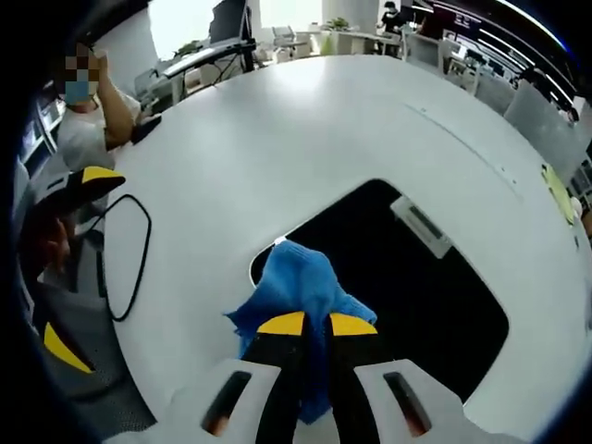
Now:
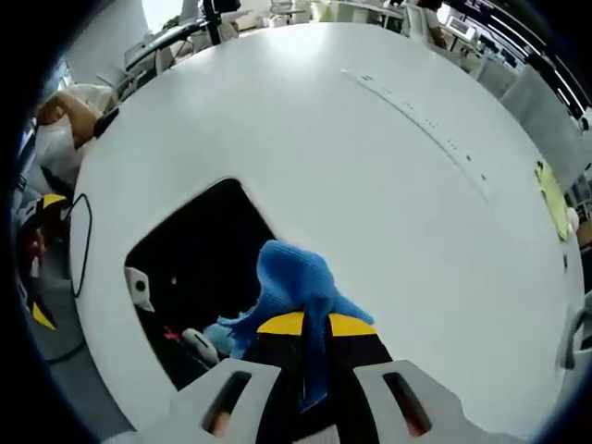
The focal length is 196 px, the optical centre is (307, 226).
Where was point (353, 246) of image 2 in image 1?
[470, 229]
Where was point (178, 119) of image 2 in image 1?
[273, 126]
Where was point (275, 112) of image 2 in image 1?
[378, 132]
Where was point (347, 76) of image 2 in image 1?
[409, 107]
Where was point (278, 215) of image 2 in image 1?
[424, 209]
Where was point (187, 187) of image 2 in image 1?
[328, 185]
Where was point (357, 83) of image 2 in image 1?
[419, 114]
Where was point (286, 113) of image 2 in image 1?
[387, 134]
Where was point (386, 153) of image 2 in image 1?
[461, 168]
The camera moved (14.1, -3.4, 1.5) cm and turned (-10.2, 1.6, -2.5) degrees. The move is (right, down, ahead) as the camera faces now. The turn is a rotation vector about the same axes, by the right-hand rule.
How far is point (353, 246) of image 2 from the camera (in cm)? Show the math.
Match in image 1: (470, 229)
Lens distortion: too large to triangulate
Estimated depth ≈ 15.1 cm
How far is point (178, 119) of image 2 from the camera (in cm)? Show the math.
Match in image 1: (273, 126)
Lens distortion: too large to triangulate
Estimated depth ≈ 21.1 cm
